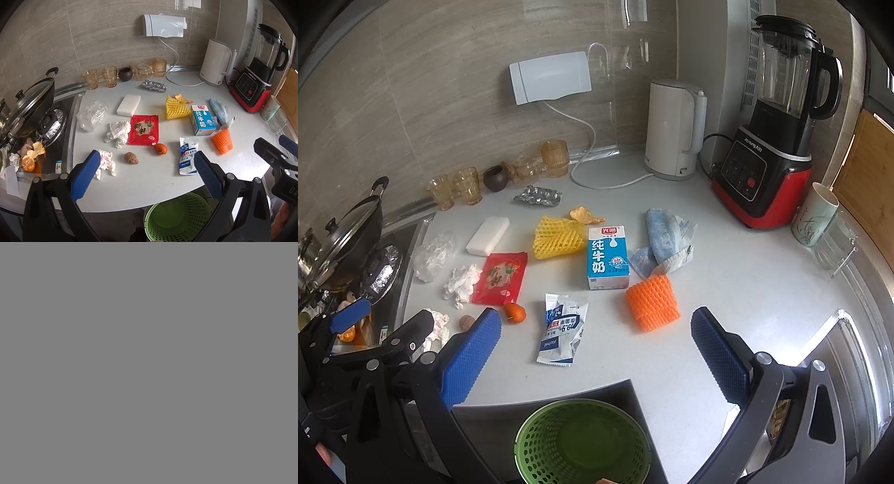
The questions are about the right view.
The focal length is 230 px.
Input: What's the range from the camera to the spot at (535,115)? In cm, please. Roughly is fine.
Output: 53 cm.
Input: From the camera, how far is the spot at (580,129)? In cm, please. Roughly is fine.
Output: 59 cm.
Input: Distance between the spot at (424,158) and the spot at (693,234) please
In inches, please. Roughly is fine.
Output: 29 in.
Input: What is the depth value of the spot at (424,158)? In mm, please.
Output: 497 mm.
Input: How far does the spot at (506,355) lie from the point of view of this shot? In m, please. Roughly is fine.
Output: 0.30 m.
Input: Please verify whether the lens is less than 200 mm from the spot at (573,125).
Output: Nope.
